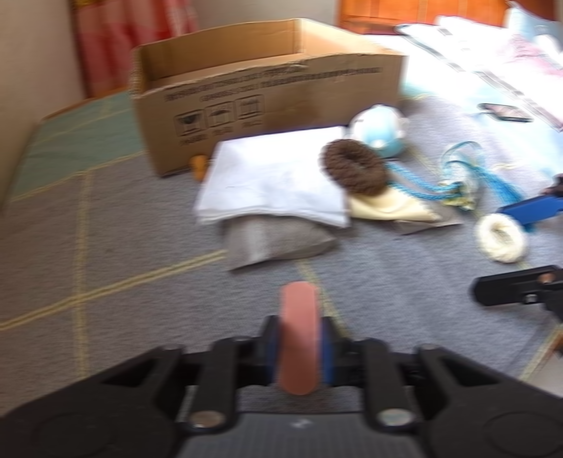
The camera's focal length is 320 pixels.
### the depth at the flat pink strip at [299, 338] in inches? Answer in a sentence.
I'd estimate 5.5 in.

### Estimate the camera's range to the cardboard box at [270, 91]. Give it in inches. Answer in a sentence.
It's 9.6 in away.

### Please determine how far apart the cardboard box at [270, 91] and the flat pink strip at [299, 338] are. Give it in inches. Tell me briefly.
Somewhere around 7.5 in.

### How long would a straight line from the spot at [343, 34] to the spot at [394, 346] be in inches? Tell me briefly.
Around 14.2 in.

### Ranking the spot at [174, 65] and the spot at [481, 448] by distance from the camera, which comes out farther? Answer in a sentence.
The spot at [174, 65] is further.

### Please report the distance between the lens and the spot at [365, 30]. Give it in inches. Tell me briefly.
About 42.2 in from the camera.

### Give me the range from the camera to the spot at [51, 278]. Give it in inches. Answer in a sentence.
The camera is 7.4 in from the spot at [51, 278].

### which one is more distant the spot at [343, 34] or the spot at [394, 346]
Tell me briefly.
the spot at [343, 34]

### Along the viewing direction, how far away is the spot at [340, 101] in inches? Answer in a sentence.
The camera is 10.9 in from the spot at [340, 101].

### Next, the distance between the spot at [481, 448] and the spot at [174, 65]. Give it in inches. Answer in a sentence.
It comes to 19.4 in.

